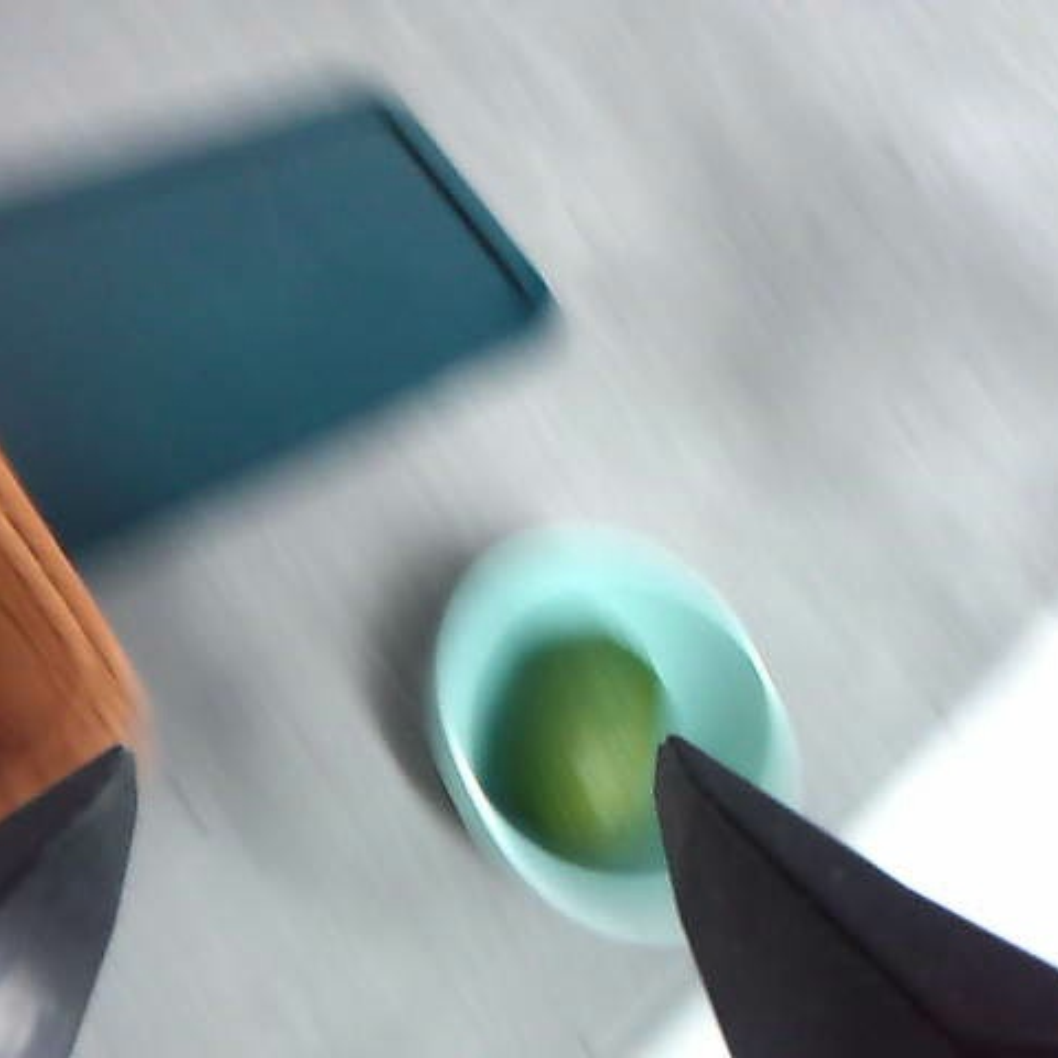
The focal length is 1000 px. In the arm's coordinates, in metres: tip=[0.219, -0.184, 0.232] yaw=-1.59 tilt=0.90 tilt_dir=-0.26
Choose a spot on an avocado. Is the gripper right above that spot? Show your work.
Avocado: at (578, 741)
Where the gripper would land: (207, 961)
Error right in the image ≈ 0.106 m
Error up in the image ≈ 0.061 m
Image right, in the arm's axes = (cos(yaw), sin(yaw)) = (cos(-1.59), sin(-1.59)) = (-0.019, -1.000)
Image up, in the arm's axes = (-sin(yaw), cos(yaw)) = (1.000, -0.019)
Move = error right × image right + error up × image up = 0.106 × (-0.019, -1.000) + 0.061 × (1.000, -0.019) = (0.059, -0.107) m
New position = tip + move = (0.219, -0.184) + (0.059, -0.107) = (0.278, -0.291) m
Length of the move = √(0.059² + (-0.107)²) = 0.122 m
Lined up (within 0.02 m)? 0.122 ≥ 0.02, so no
